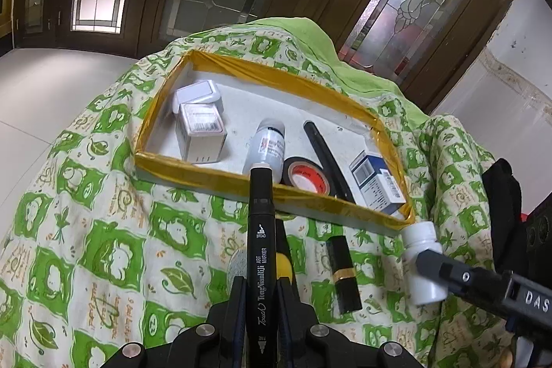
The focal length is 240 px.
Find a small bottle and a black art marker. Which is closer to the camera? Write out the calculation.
Small bottle: at (269, 142), depth ≈ 20.9 cm
Black art marker: at (261, 248), depth ≈ 11.8 cm
Compare the depths: 11.8 < 20.9
Closer: black art marker
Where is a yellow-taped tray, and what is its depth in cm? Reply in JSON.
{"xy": [200, 175], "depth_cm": 17.4}
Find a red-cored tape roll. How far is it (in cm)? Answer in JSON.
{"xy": [306, 179], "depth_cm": 25.4}
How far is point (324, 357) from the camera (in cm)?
6.6
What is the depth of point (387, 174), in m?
0.264
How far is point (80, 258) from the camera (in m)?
0.121
